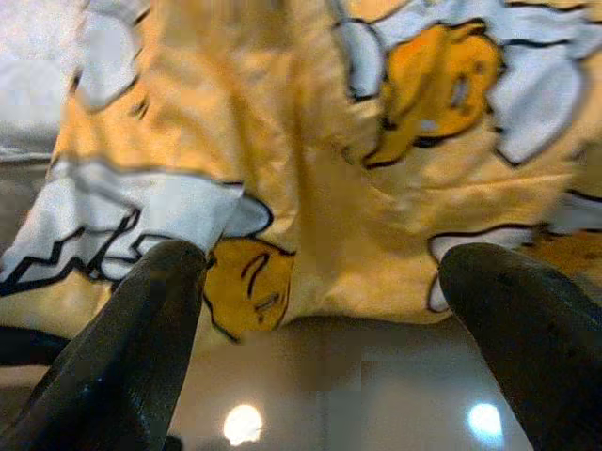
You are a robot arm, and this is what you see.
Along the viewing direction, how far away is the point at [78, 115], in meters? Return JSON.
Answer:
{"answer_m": 0.392}
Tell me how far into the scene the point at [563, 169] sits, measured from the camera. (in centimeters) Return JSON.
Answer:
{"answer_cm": 33.9}
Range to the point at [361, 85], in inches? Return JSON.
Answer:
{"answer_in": 13.9}
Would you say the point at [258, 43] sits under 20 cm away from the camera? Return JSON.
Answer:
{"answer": false}
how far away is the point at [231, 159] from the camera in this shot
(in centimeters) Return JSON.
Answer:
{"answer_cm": 36.9}
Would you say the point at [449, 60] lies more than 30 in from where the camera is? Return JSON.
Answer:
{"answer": false}
